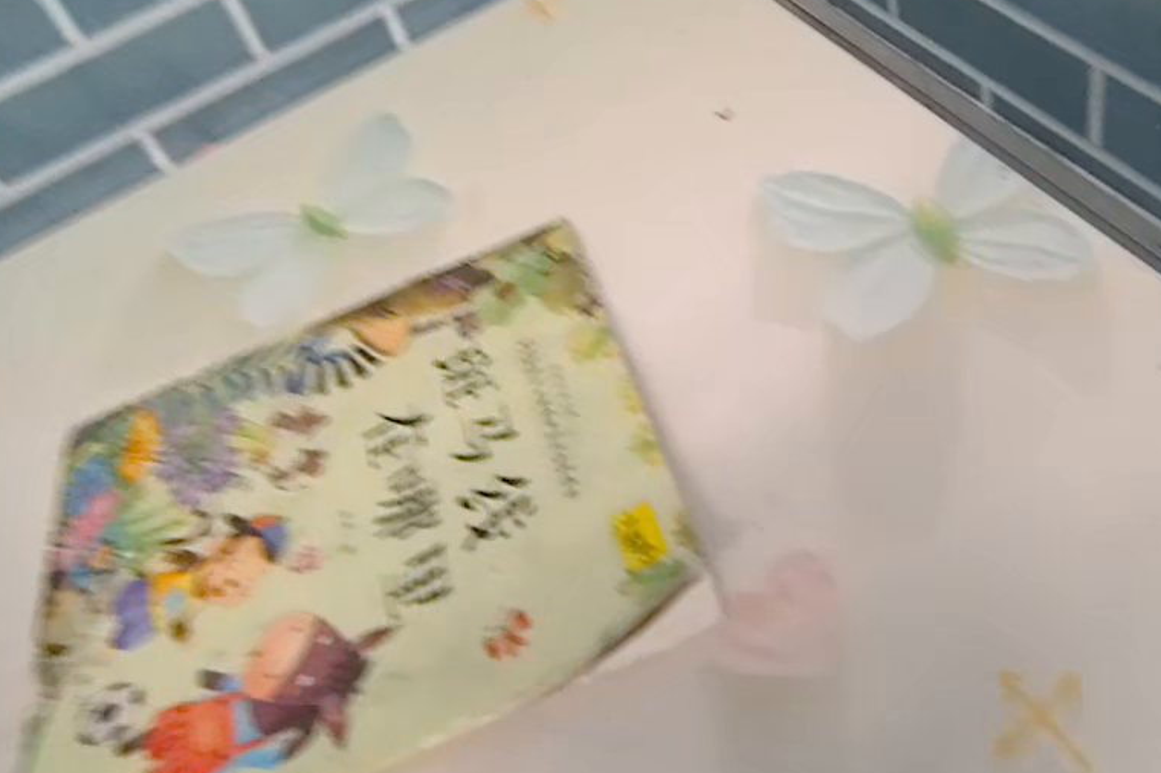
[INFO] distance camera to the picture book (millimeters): 311
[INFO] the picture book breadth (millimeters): 192
